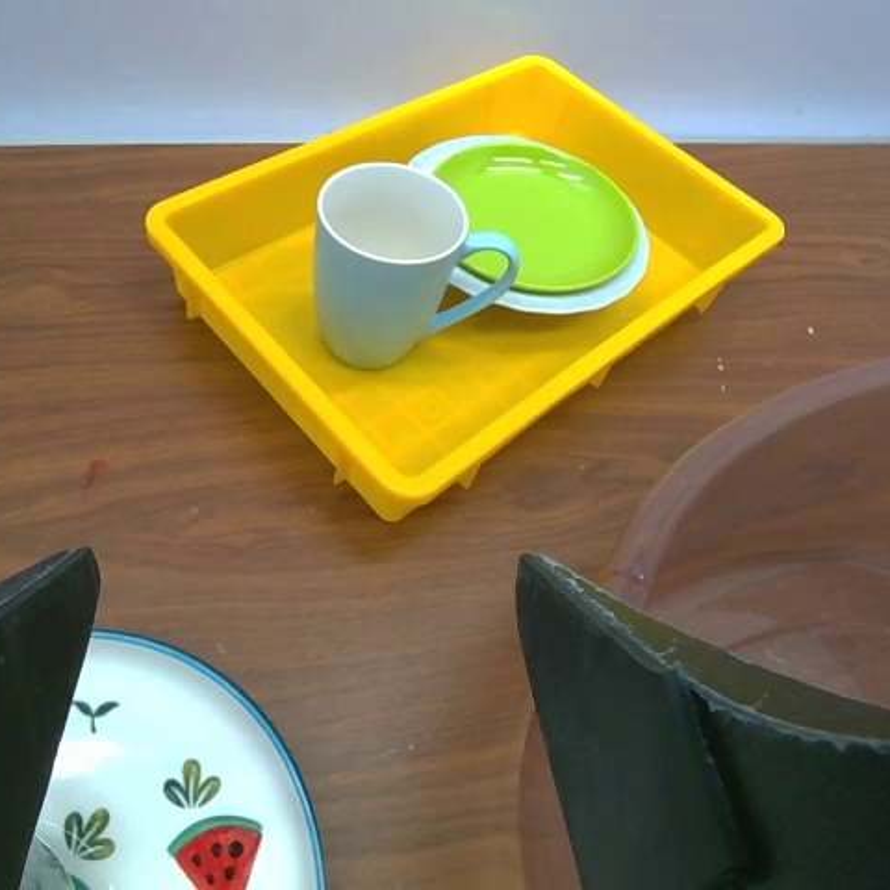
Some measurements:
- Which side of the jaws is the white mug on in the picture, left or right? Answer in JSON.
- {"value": "right"}
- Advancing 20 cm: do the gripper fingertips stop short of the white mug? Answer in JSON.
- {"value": true}
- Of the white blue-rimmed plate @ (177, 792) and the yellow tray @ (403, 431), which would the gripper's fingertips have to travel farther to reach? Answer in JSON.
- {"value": "yellow tray"}
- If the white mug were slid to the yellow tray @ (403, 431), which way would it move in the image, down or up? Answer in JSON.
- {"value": "down"}
